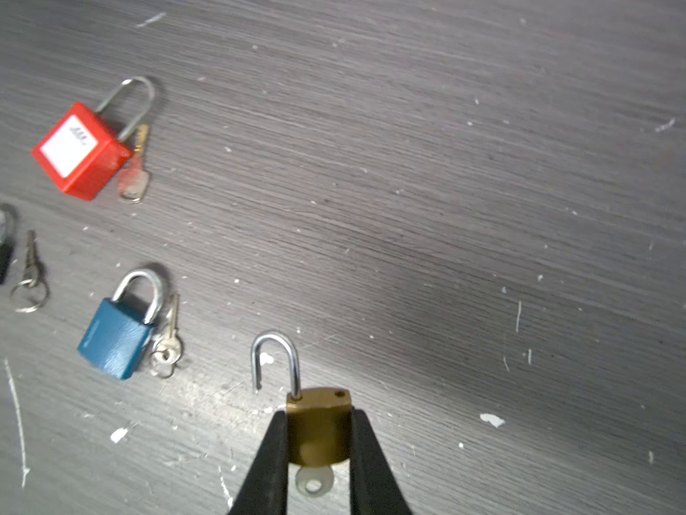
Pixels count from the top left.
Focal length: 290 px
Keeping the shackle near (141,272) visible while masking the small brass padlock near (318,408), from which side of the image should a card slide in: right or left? Right.
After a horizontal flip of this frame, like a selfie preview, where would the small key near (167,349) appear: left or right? Right.
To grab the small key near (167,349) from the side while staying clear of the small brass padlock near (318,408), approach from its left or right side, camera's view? Left.
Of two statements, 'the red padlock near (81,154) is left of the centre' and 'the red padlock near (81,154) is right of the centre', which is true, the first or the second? The first.
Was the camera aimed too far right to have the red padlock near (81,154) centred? Yes.
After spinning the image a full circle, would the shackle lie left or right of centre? Left.
